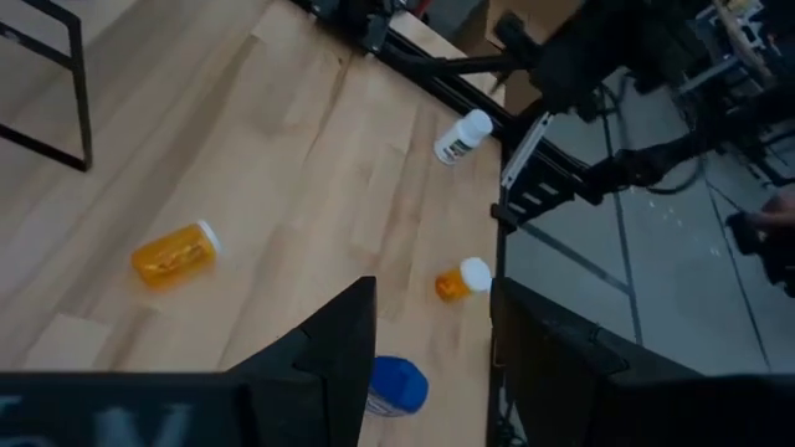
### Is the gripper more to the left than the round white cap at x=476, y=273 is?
Yes

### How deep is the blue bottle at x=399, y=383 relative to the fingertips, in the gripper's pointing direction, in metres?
0.207 m

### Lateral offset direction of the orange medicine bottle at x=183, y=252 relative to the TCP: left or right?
Left

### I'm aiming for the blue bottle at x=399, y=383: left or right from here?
Left

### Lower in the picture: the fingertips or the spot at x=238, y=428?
The spot at x=238, y=428

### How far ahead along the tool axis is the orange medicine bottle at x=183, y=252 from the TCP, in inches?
9.6 in

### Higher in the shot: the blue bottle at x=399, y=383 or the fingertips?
The fingertips

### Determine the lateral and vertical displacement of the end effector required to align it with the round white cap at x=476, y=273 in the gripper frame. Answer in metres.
0.087 m to the right, then 0.179 m down

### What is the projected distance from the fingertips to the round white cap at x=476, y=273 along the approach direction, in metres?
0.374 m

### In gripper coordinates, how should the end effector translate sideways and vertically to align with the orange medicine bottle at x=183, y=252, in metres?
0.213 m to the left, then 0.094 m down

